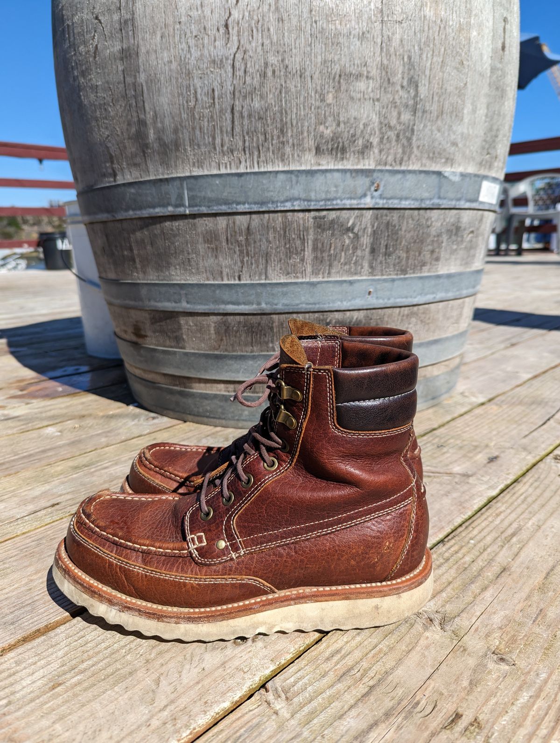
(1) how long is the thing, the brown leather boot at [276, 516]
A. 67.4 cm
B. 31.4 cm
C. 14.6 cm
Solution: B
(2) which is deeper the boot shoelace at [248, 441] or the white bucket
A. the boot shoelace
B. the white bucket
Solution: B
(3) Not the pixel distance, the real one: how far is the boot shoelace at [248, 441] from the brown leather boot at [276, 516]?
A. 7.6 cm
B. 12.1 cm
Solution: A
